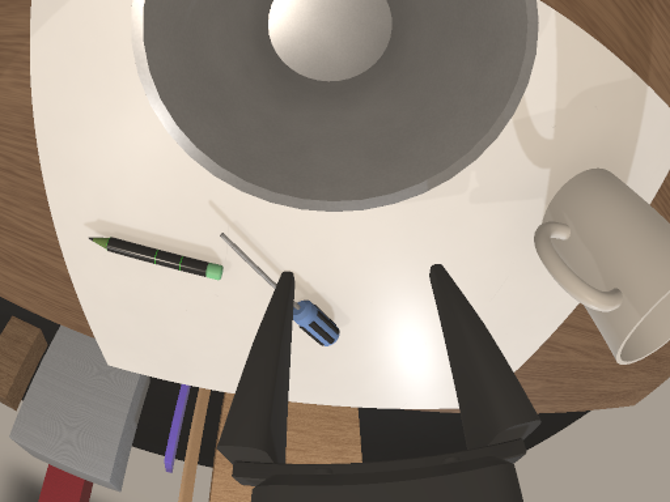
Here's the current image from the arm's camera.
Does the cup at 334,90 fall at a range of less than 0.1 m from the camera? no
Please tell me the depth of the pen at 161,258 as seen from the camera. The camera is 0.199 m from the pen at 161,258.
How far does the camera sit from the screwdriver at 301,309? 0.227 m or so.
What's the range from the camera to the mug at 610,260? The mug at 610,260 sits about 0.138 m away.
How far from the camera would you say pixel 372,29 is? Roughly 0.128 m from the viewpoint.
What's the camera's distance to pixel 293,267? Roughly 0.219 m from the viewpoint.
Is the distance from the camera to pixel 128,343 greater than the distance to pixel 52,145? yes
Looking at this photo, is pixel 107,107 farther from the camera than pixel 370,424? no
